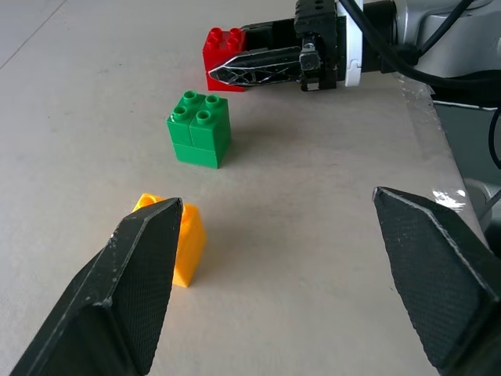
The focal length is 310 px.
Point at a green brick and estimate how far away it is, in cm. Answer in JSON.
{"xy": [182, 117], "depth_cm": 19.3}
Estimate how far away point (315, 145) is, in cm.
22.8
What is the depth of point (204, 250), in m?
0.182
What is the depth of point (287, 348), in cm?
14.9
